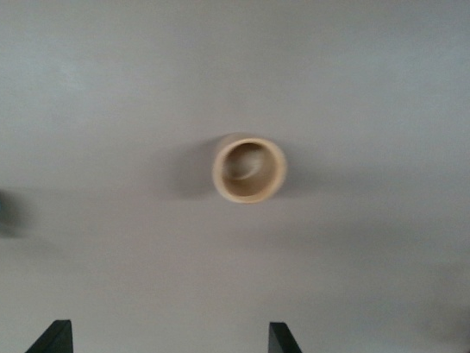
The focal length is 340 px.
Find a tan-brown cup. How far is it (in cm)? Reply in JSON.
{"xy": [250, 166], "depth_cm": 51.3}
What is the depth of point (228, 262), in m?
0.573
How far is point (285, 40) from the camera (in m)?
0.474
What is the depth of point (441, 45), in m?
0.469
